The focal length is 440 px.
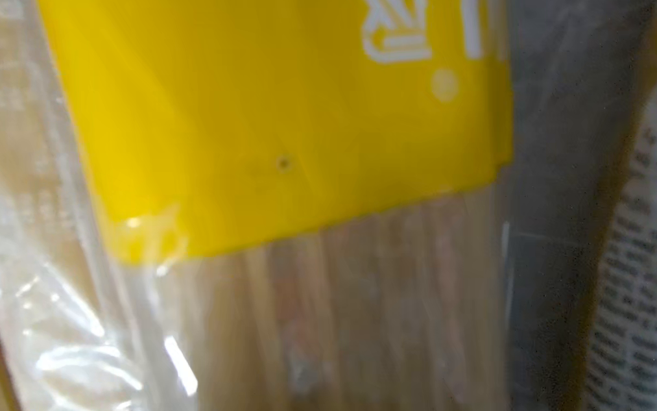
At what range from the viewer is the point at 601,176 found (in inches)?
3.70

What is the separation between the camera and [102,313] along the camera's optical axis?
83 millimetres

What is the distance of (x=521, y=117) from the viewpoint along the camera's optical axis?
0.098m

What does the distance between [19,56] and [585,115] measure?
11.0cm

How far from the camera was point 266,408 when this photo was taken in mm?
56

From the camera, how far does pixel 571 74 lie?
0.092m

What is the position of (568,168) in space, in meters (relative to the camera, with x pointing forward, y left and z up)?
(0.096, -0.055, 0.008)

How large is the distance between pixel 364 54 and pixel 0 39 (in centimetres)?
6.5

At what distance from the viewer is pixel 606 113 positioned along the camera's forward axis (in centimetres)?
9.1

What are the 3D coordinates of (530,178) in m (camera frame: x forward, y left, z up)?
(0.100, -0.048, 0.006)

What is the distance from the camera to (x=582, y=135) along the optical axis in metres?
0.094

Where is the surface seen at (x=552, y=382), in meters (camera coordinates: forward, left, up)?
(0.108, -0.058, -0.042)

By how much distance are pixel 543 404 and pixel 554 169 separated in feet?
0.188

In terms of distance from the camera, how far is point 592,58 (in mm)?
90

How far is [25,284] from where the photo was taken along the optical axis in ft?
0.279
